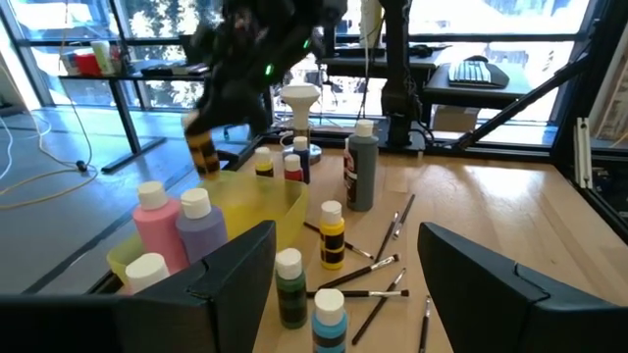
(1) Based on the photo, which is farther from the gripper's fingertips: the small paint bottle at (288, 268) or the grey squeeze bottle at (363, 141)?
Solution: the grey squeeze bottle
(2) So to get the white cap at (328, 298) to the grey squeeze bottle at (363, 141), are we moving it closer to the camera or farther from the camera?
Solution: farther
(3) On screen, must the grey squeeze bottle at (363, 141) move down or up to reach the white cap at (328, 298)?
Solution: down
